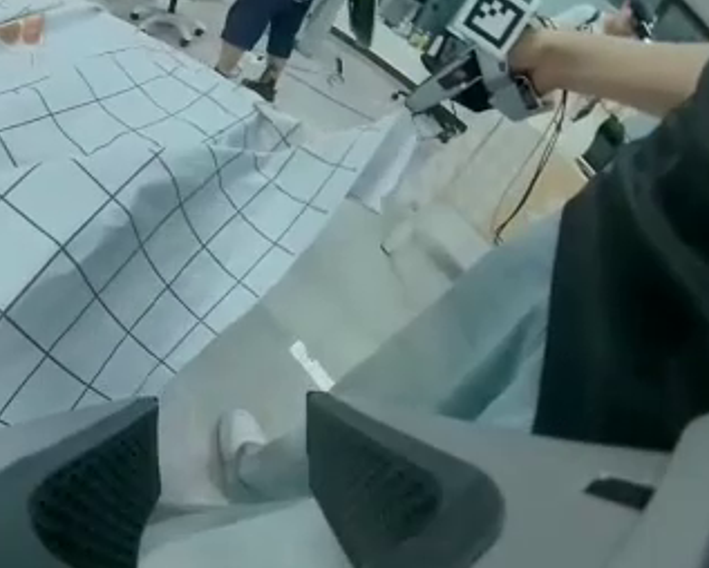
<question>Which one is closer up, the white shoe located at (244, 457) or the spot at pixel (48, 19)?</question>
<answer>the spot at pixel (48, 19)</answer>
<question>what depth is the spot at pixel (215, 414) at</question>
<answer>approximately 821 mm</answer>
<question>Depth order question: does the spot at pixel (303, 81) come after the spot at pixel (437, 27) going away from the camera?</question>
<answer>no</answer>
